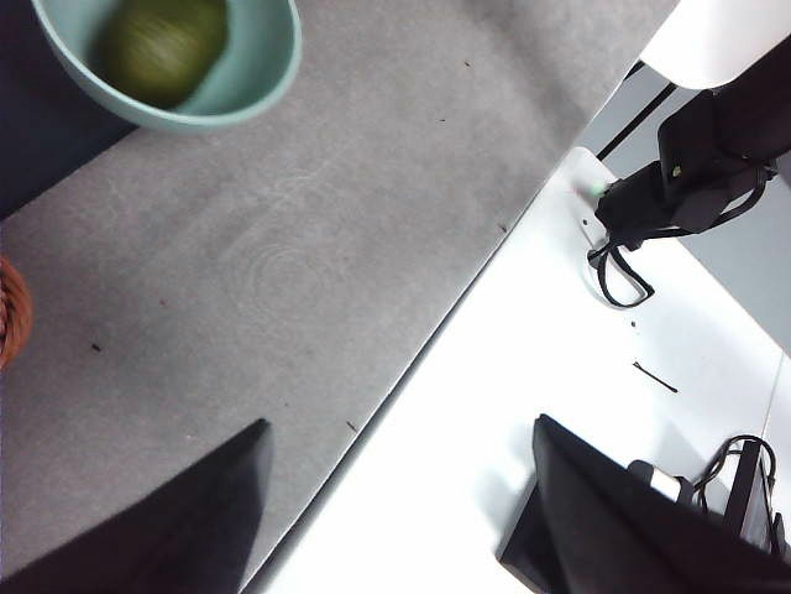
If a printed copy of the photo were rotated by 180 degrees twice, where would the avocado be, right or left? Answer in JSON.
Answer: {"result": "left"}
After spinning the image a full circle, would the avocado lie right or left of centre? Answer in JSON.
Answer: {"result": "left"}
